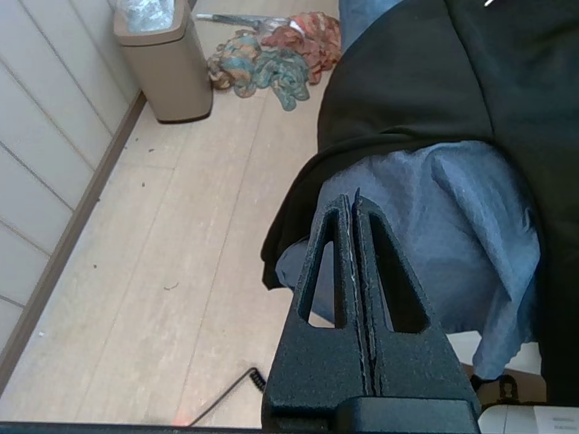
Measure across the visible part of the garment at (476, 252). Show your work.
Real size ≈ 19.8 cm
Edges: (383, 155), (532, 310)
Apparent size = √((532 - 383)² + (310 - 155)²) = 215 px
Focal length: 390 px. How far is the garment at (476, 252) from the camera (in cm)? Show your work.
Depth = focal length × real size / apparent size = 390 × 19.8 / 215 = 35.9 cm
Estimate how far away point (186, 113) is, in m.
1.20
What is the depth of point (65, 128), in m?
0.94
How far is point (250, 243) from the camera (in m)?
0.98
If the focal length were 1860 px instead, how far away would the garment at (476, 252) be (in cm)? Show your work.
Depth = focal length × real size / apparent size = 1860 × 19.8 / 215 = 171.3 cm
